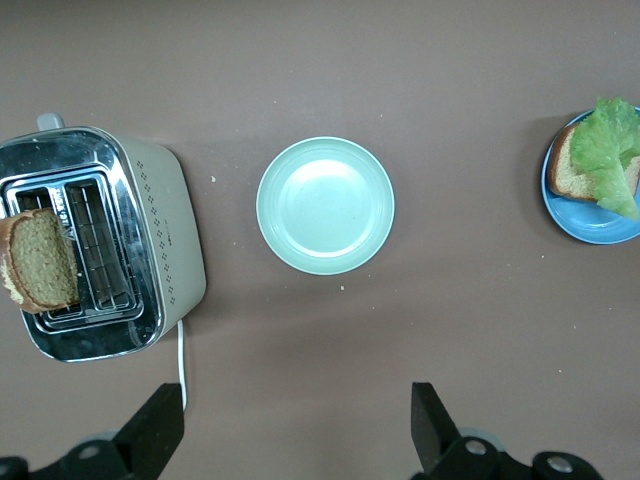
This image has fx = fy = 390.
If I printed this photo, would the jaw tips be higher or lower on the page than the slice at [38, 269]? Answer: lower
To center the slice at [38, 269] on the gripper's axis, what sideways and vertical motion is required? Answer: 278 mm left, 17 mm up
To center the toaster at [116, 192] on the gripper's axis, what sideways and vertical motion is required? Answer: 204 mm left, 95 mm up
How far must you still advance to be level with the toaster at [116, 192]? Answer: approx. 243 mm
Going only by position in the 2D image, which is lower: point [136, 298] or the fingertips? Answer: the fingertips
